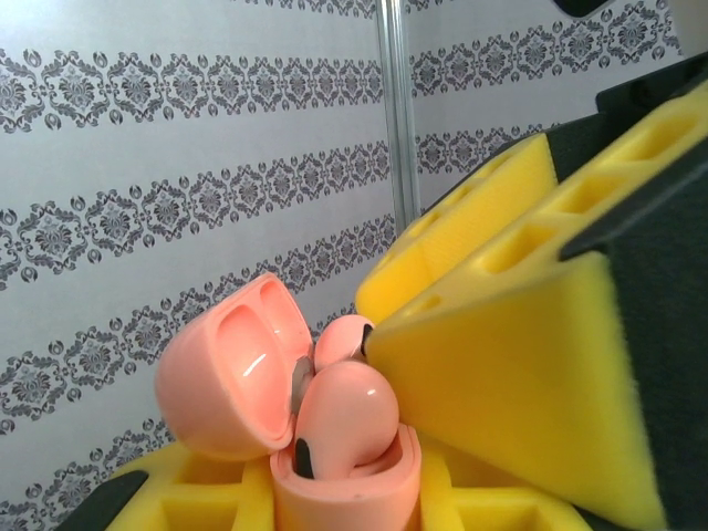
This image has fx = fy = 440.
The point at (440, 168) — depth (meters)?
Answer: Approximately 0.781 m
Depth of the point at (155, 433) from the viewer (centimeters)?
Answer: Approximately 52.4 cm
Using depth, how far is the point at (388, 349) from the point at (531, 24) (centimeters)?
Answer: Approximately 70.8 cm
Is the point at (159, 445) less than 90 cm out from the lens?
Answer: Yes
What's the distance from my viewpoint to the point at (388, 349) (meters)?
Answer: Approximately 0.065 m
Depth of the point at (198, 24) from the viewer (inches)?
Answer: Approximately 20.0 in
